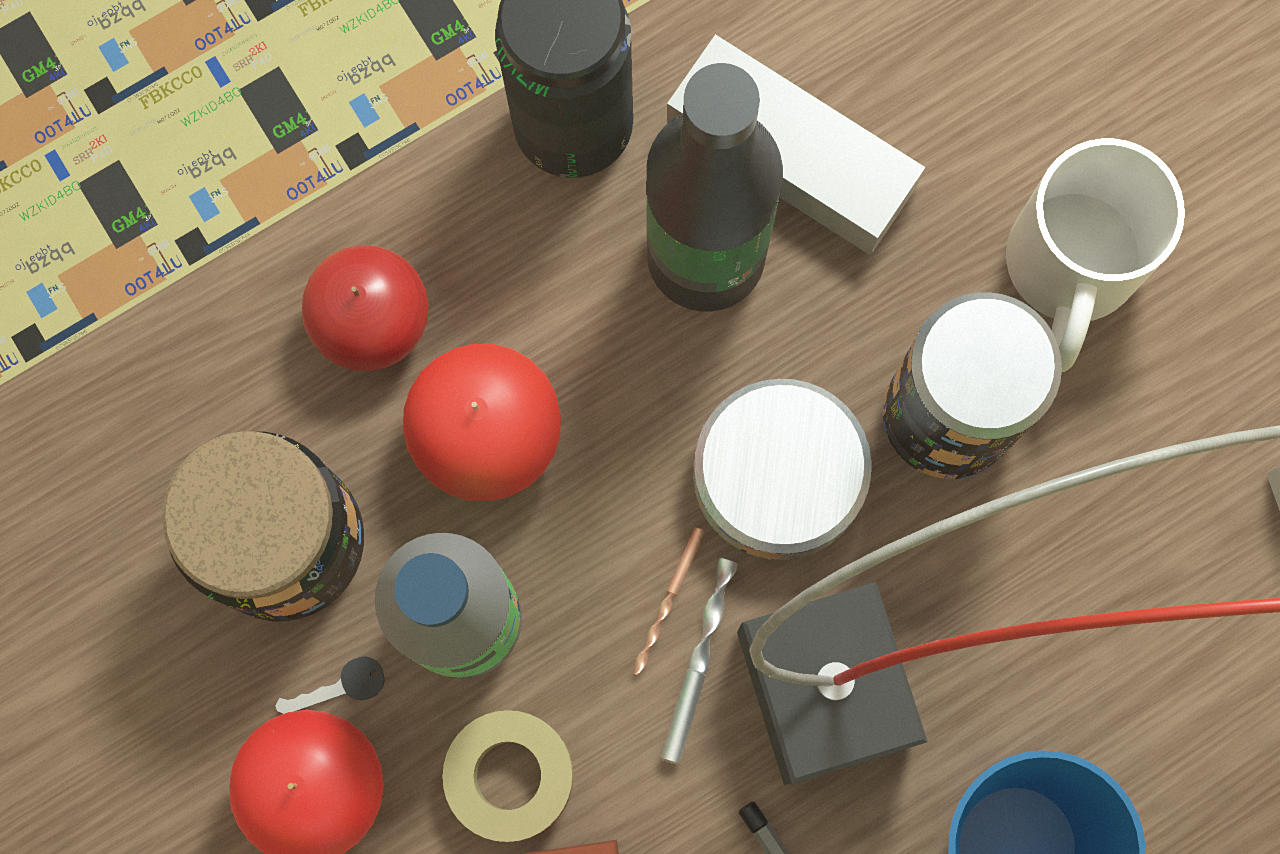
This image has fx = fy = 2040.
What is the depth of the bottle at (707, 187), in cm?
88.3
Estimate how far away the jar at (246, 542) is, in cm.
89.9
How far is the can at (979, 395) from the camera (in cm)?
89.2
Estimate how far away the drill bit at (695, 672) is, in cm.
98.6
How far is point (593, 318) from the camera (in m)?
1.02
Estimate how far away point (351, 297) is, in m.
0.97
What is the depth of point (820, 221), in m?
1.03
